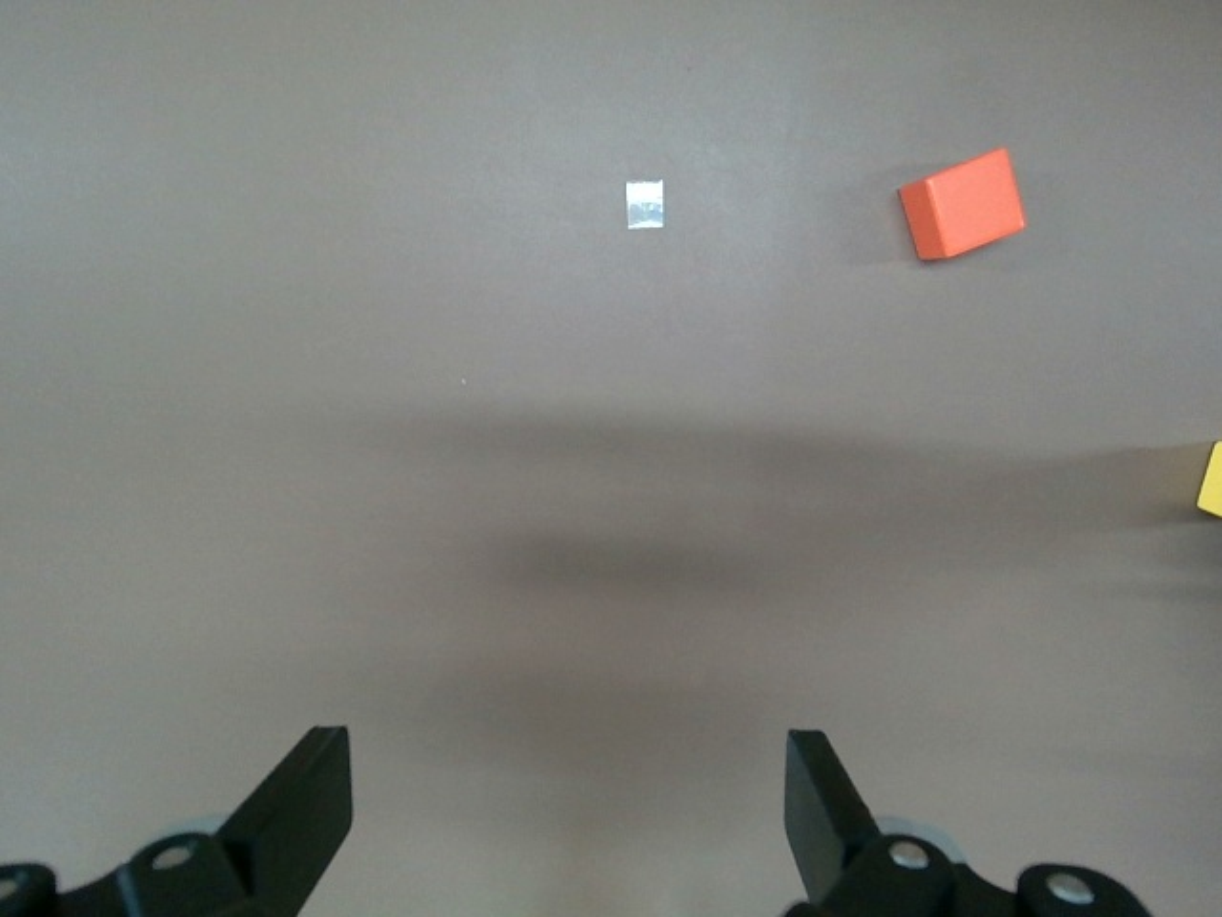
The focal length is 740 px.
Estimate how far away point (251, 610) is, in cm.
58.0
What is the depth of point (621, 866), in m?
0.630
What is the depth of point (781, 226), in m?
0.494
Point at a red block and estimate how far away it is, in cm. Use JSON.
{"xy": [961, 209], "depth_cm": 44.5}
